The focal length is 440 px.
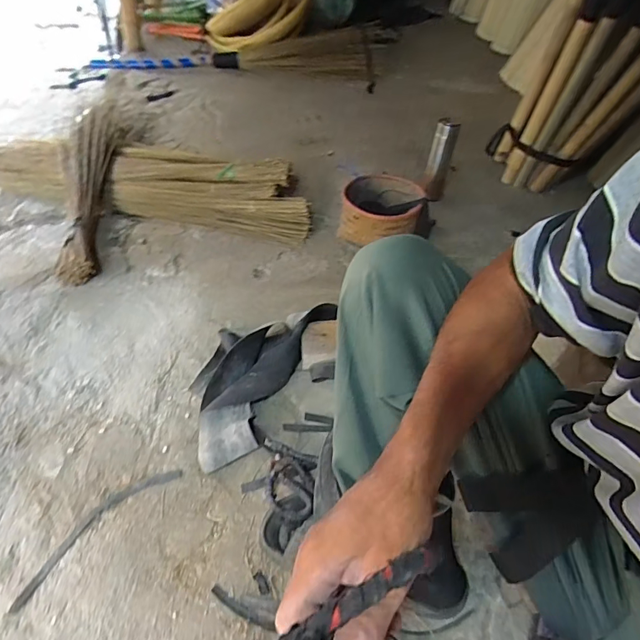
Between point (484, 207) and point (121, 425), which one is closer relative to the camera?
point (121, 425)

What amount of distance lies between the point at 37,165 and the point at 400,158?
1147 mm

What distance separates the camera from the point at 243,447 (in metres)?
0.734

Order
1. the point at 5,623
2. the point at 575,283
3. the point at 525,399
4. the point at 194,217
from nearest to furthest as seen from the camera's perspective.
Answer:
the point at 575,283
the point at 525,399
the point at 5,623
the point at 194,217

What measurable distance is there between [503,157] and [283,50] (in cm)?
115.3

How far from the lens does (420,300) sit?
1.353 ft

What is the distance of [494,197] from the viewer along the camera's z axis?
4.682 feet

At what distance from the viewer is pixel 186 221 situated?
47.39 inches

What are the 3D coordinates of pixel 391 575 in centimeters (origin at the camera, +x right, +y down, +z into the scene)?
(3.8, 13.5, 23.4)

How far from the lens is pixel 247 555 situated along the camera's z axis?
0.645m

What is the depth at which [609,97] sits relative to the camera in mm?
1148

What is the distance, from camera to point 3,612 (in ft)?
1.937

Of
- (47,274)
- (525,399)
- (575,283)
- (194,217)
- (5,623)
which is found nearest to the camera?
(575,283)

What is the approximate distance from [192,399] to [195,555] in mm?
275

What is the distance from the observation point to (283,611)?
0.274 metres

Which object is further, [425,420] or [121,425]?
[121,425]

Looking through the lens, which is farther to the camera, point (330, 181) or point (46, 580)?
point (330, 181)

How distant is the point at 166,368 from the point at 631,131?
59.82 inches

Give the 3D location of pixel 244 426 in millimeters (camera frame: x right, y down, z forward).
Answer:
(-129, 182, 760)

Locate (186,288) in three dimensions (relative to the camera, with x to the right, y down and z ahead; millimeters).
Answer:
(-317, -76, 1049)

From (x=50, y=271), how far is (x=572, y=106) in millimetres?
1400

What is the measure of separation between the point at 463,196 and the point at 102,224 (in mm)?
1088

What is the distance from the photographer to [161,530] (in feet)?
2.192
